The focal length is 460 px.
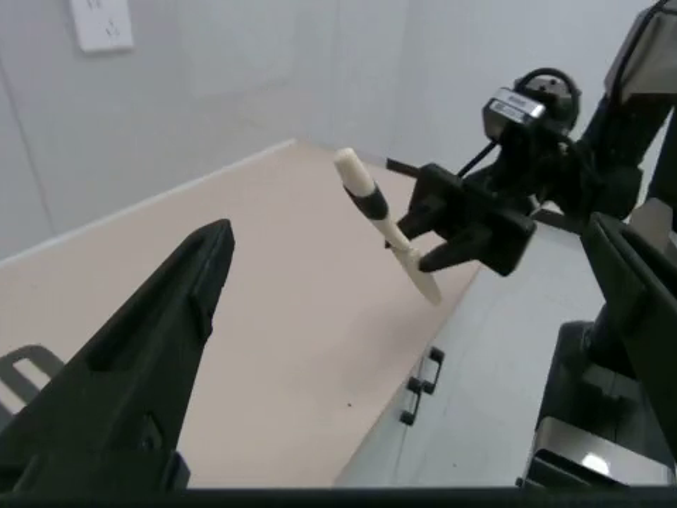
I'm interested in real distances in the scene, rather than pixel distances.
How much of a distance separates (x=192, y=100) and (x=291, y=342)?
57.3cm

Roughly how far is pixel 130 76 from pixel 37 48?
0.15m

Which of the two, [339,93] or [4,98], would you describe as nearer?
[4,98]

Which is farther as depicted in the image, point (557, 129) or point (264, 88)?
point (264, 88)

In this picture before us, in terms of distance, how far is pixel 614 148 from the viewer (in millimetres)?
401

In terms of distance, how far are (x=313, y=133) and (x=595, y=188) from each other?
107.8cm

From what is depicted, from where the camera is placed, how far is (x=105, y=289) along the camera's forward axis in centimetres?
70.4

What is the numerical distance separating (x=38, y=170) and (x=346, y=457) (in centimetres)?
62.1

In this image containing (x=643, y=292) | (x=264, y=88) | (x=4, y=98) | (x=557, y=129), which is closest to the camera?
(x=643, y=292)

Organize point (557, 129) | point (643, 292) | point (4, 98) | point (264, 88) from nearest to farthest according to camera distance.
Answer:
point (643, 292) → point (557, 129) → point (4, 98) → point (264, 88)

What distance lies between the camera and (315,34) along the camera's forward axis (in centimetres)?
123.0

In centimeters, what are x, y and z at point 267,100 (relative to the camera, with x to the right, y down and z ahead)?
(-17.3, -37.7, 115.4)

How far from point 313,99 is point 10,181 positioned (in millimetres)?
823

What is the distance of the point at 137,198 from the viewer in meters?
0.91

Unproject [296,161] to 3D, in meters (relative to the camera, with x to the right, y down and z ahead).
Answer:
(-0.106, -0.239, 1.207)

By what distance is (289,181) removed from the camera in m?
1.10

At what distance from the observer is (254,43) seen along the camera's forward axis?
1.04 meters

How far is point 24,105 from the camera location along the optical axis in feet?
2.25

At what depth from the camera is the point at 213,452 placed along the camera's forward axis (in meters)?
0.49

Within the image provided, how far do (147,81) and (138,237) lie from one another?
27.6 cm

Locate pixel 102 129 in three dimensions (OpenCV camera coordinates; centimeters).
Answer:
(-39.0, -20.7, 79.8)

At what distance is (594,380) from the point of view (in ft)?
1.77

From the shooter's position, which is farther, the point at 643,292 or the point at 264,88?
the point at 264,88
